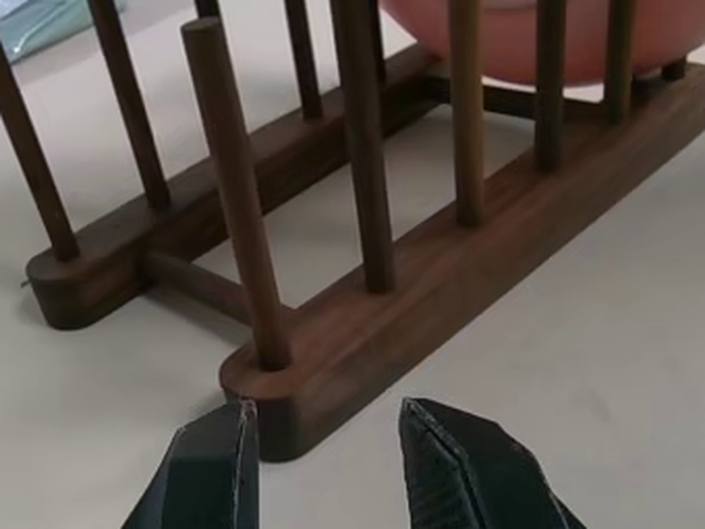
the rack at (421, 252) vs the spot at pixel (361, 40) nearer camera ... spot at pixel (361, 40)
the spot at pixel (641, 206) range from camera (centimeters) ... 26.1
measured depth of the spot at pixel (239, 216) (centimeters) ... 16.7
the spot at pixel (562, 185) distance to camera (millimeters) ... 245
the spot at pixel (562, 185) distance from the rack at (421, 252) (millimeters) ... 51
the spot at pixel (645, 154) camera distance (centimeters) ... 27.2
